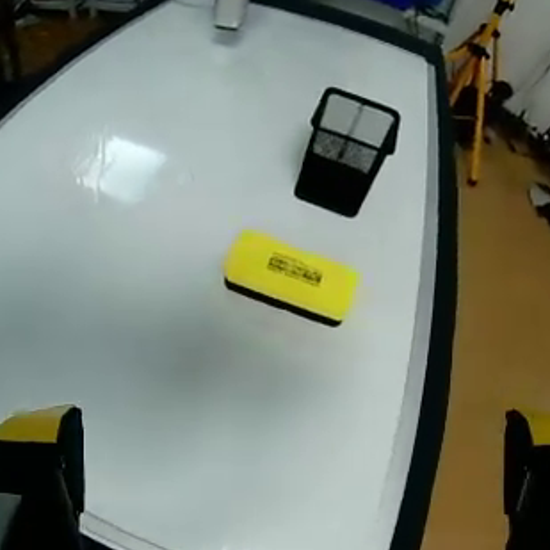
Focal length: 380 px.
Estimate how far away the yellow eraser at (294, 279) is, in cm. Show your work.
True span ≈ 11.1 cm
Endpoints: (228, 254), (351, 301)
Span in pixels = √((351 - 228)² + (301 - 254)²) = 132 px
Distance = focal length · true span / span in pixels = 380 · 11.1 / 132 = 32.0 cm
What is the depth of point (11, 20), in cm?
120.2
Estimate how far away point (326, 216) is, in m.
0.388
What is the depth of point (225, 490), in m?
0.230
